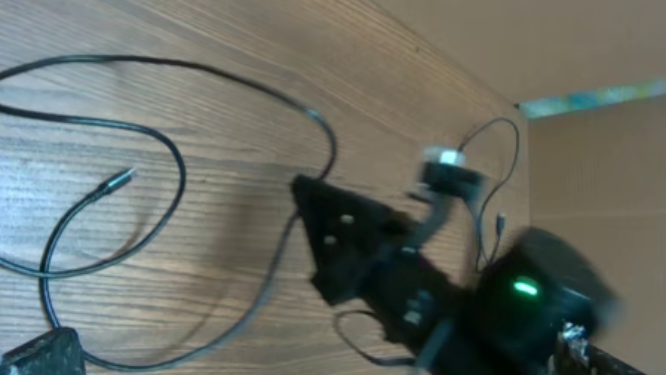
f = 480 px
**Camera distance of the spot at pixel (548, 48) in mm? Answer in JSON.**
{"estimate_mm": 760}

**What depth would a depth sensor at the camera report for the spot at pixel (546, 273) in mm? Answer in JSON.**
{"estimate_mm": 267}

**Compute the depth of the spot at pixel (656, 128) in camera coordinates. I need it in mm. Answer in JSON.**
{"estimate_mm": 868}

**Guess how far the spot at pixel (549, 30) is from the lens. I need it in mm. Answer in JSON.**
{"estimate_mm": 709}

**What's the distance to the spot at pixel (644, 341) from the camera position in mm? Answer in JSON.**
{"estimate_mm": 811}

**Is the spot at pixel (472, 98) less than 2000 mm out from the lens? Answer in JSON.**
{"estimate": true}

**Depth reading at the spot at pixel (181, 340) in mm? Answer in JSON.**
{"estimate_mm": 413}

